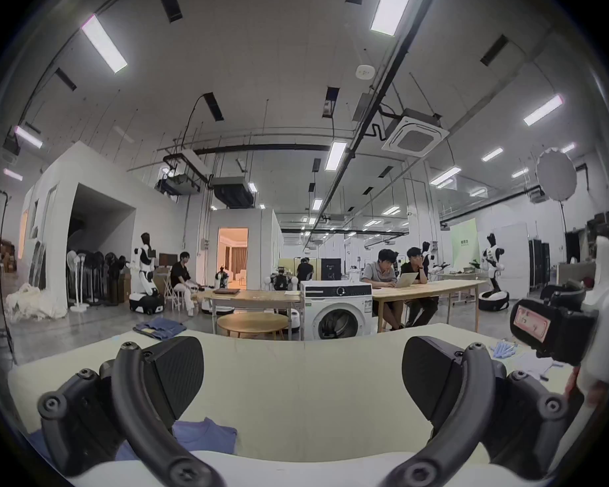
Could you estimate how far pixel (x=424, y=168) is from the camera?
640.8 centimetres

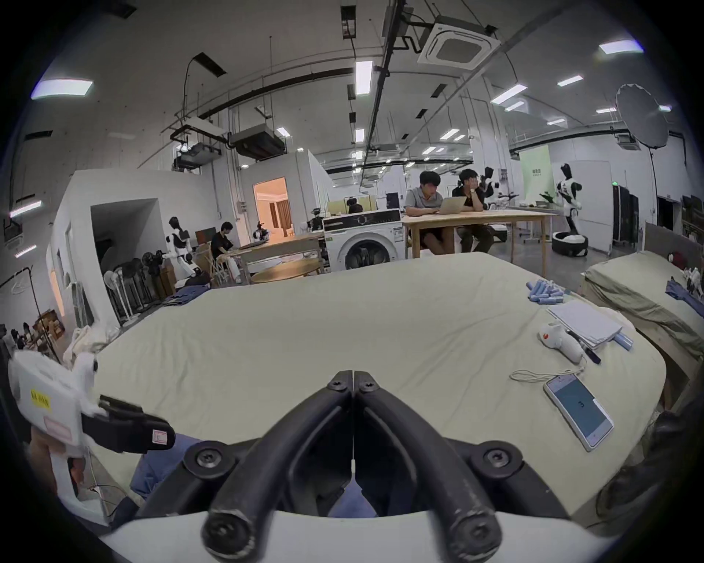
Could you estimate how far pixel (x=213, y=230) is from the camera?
491.1 centimetres

